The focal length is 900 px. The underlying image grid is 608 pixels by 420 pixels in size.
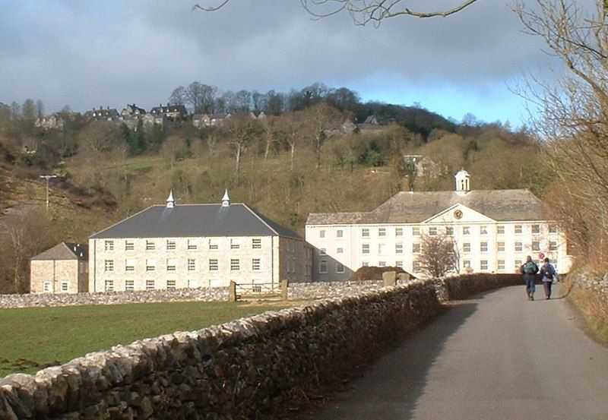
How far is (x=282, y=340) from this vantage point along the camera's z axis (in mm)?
10930

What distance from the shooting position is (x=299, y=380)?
446 inches

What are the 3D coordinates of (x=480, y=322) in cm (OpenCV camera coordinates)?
(476, 303, 2419)

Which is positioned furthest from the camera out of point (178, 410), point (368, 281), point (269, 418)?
point (368, 281)

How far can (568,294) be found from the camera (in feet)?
122

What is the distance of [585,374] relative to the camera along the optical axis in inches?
534

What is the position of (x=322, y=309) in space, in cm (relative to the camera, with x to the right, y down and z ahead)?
(28, 149, 1344)

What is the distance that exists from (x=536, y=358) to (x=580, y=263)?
2266 centimetres

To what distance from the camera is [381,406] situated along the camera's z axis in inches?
430

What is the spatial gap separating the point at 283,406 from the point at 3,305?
5528 cm

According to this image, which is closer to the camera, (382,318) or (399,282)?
(382,318)

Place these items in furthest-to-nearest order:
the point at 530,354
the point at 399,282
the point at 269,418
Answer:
the point at 399,282 > the point at 530,354 > the point at 269,418

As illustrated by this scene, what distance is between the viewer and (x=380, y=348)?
17203mm

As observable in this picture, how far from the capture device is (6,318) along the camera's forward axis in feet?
146

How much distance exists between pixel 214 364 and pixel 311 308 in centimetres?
438

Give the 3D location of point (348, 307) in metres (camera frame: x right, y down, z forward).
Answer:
(0.76, 1.67, 15.26)

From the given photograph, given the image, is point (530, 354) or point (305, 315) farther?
point (530, 354)

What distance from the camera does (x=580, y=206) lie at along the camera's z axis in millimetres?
26688

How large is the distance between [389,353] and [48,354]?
10603 mm

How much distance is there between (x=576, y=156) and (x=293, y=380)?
6616 millimetres

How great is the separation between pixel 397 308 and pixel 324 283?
125ft

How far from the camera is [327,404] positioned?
436 inches
